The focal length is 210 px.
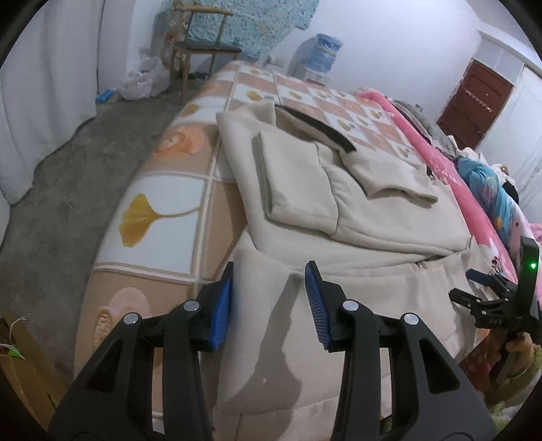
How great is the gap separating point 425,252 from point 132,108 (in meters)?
1.527

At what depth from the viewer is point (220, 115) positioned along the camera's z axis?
212 millimetres

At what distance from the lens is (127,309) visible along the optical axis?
98mm

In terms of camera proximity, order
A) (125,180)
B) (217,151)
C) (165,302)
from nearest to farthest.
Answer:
(165,302) < (217,151) < (125,180)

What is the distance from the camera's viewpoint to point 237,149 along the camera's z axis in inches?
7.52

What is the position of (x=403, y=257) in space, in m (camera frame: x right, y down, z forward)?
(0.140, 0.043, 0.187)

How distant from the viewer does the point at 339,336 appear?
61 millimetres

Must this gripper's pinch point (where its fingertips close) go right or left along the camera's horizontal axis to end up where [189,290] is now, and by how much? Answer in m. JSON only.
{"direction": "left", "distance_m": 0.052}

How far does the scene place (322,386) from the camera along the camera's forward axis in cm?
9.6

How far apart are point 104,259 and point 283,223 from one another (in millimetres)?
142

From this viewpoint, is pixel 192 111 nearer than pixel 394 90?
Yes

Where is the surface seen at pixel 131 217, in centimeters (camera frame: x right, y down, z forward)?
(-10.9, 0.1, 13.6)

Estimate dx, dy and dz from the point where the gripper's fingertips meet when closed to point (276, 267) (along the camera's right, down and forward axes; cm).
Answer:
(0.4, -0.2, 0.4)

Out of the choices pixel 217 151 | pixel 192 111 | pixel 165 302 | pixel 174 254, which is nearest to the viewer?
pixel 165 302

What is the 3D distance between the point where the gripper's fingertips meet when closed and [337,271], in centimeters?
5.7

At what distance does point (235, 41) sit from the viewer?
4.324 feet

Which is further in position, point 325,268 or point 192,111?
point 192,111

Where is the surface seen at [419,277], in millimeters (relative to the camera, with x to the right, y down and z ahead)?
(158, 65, 175)

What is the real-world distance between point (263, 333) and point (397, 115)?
824 mm

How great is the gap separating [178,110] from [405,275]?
4.519 ft

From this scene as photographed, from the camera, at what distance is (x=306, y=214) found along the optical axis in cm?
16.3

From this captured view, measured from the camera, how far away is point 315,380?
9.8cm

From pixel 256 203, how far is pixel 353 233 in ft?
0.291

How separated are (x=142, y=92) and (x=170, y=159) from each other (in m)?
1.387

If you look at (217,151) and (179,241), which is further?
(217,151)

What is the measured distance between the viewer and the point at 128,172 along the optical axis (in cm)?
71.4

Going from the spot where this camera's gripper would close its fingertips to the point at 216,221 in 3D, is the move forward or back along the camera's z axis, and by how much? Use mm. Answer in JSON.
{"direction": "forward", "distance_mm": 26}
